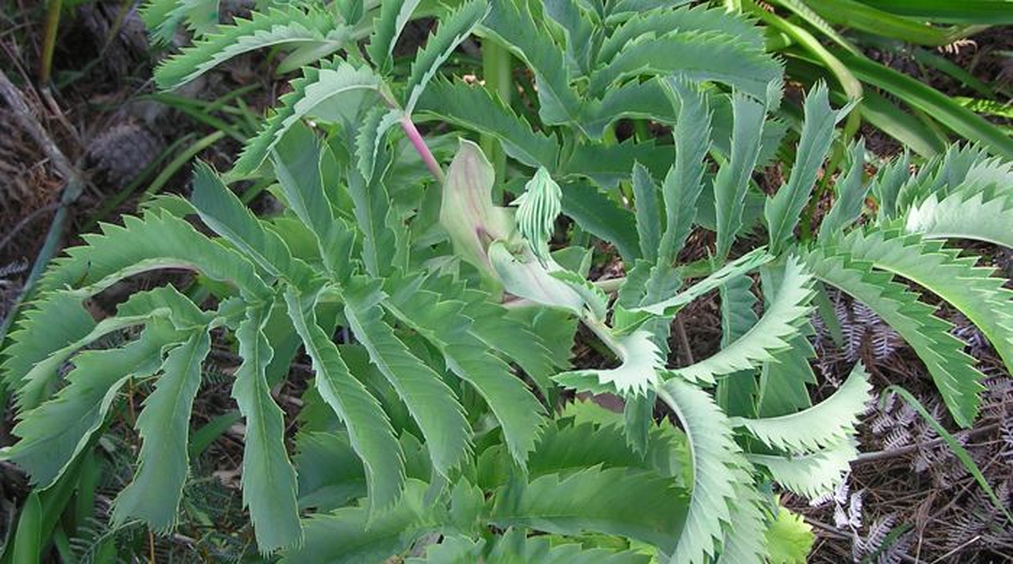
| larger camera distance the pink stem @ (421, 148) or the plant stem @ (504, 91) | plant stem |
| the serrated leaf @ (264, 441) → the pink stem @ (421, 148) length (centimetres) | 22.1 |
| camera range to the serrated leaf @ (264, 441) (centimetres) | 83.4 |
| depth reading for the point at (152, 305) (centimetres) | 85.8 |
